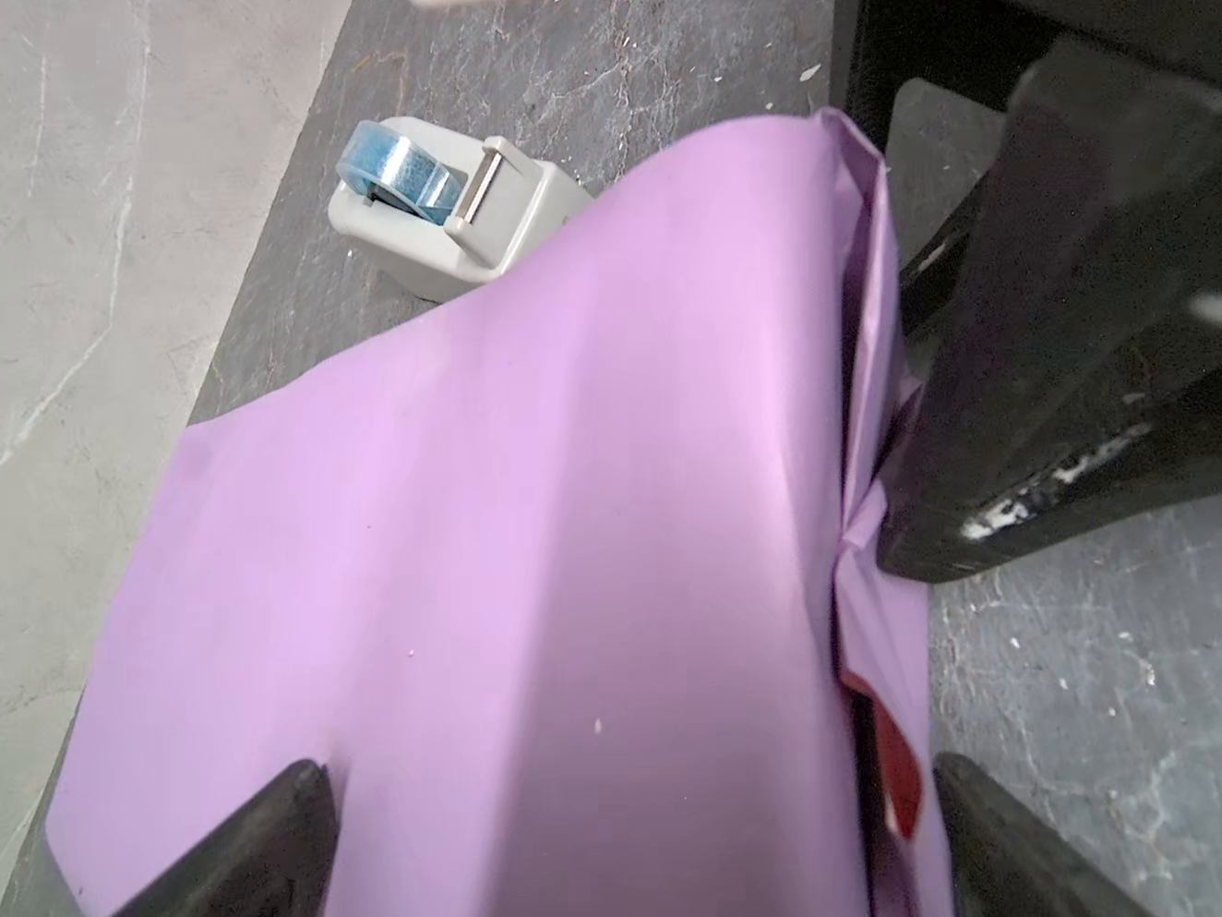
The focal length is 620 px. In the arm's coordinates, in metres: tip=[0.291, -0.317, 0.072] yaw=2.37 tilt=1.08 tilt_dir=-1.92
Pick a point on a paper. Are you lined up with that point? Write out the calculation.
Paper: pixel (509, 549)
Going straight down, the gripper lands at: (622, 809)
Gap right in the image: about -0.006 m
Gap up in the image: about 0.035 m
Image right, in the arm's axes = (cos(yaw), sin(yaw)) = (cos(2.37), sin(2.37)) = (-0.717, 0.697)
Image up, in the arm's axes = (-sin(yaw), cos(yaw)) = (-0.697, -0.717)
Move = gap right * image right + gap up * image up = -0.006 * (-0.717, 0.697) + 0.035 * (-0.697, -0.717) = (-0.020, -0.029) m
New position = tip + move = (0.291, -0.317) + (-0.020, -0.029) = (0.271, -0.346) m
Length of the move = sqrt((-0.020)^2 + (-0.029)^2) = 0.035 m
Lined up (within 0.02 m)? 0.035 >= 0.02, so no
